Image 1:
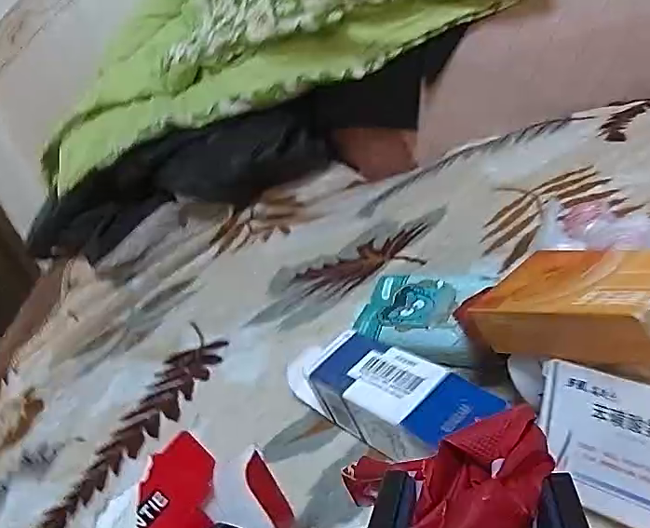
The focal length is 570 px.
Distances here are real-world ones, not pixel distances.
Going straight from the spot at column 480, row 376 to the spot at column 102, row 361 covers 0.386 meters.
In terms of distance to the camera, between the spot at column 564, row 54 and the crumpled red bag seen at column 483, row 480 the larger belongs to the spot at column 564, row 54.
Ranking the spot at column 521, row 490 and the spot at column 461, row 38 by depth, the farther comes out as the spot at column 461, row 38.
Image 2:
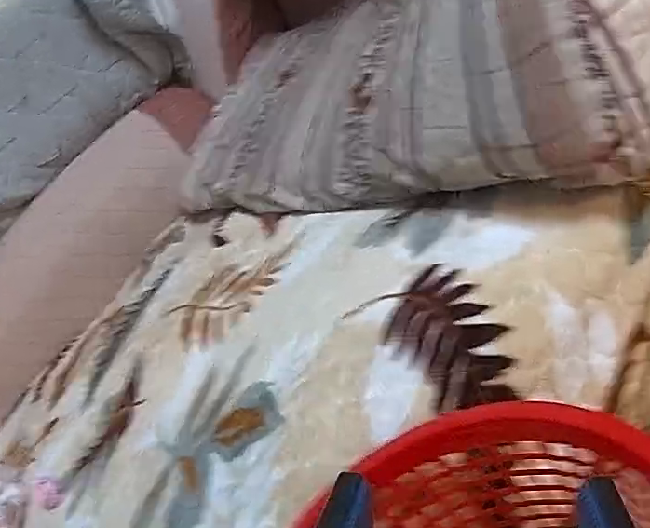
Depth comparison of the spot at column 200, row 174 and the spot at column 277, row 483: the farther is the spot at column 200, row 174.
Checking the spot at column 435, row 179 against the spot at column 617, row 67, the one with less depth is the spot at column 617, row 67.
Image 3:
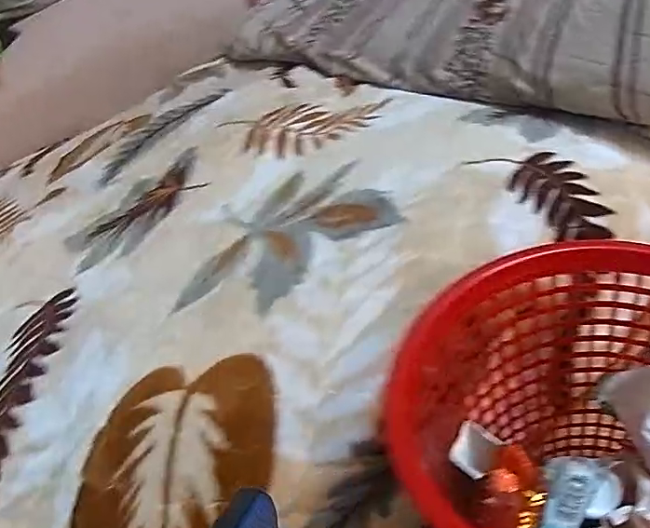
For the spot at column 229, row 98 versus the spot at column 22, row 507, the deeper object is the spot at column 229, row 98.
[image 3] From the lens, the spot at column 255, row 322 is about 0.327 meters away.
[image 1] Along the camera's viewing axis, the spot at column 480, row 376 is 0.270 meters out.
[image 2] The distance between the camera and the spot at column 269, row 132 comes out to 0.694 meters.
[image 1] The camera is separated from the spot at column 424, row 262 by 0.396 meters.
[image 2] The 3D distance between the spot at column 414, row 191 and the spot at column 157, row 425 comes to 0.279 meters.
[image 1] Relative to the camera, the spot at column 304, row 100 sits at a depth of 0.649 meters.
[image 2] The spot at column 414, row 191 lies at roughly 0.443 meters from the camera.
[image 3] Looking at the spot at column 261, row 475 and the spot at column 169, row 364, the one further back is the spot at column 169, row 364.
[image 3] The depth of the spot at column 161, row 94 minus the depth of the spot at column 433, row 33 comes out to 0.233 meters.
